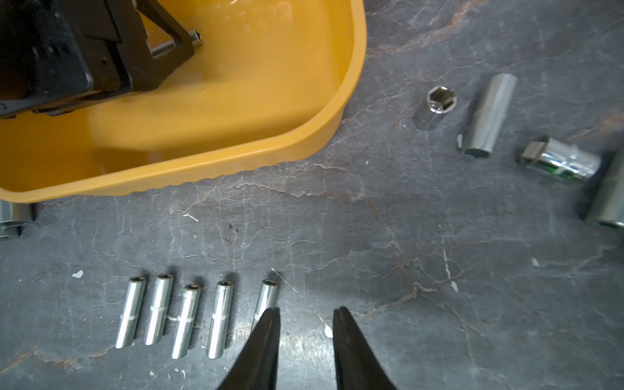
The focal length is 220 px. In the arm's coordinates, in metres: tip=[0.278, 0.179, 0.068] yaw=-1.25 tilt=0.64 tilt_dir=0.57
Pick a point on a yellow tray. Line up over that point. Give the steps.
Yellow tray: at (248, 107)
Spot straight below the gripper: (322, 285)
Error right in the picture ≈ -0.058 m
Error up in the picture ≈ 0.126 m
Picture right, in the arm's axes = (cos(yaw), sin(yaw)) = (cos(-1.25), sin(-1.25)) = (0.315, -0.949)
Picture up, in the arm's axes = (-sin(yaw), cos(yaw)) = (0.949, 0.315)
Move = error right * picture right + error up * picture up = -0.058 * (0.315, -0.949) + 0.126 * (0.949, 0.315) = (0.101, 0.095) m
Target = tip + move = (0.278, 0.179) + (0.101, 0.095) = (0.379, 0.274) m
Distance to move = sqrt(0.101^2 + 0.095^2) = 0.139 m
Lined up before the move (within 0.02 m)? 0.139 >= 0.02, so no
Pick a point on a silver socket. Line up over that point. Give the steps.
Silver socket: at (128, 317)
Spot straight below the gripper: (322, 285)
Error right in the picture ≈ -0.149 m
Error up in the picture ≈ -0.027 m
Picture right, in the arm's axes = (cos(yaw), sin(yaw)) = (cos(-1.25), sin(-1.25)) = (0.315, -0.949)
Picture up, in the arm's axes = (-sin(yaw), cos(yaw)) = (0.949, 0.315)
Move = error right * picture right + error up * picture up = -0.149 * (0.315, -0.949) + (-0.027) * (0.949, 0.315) = (-0.073, 0.133) m
Target = tip + move = (0.278, 0.179) + (-0.073, 0.133) = (0.205, 0.312) m
Distance to move = sqrt((-0.073)^2 + 0.133^2) = 0.152 m
Lined up before the move (within 0.02 m)? 0.152 >= 0.02, so no
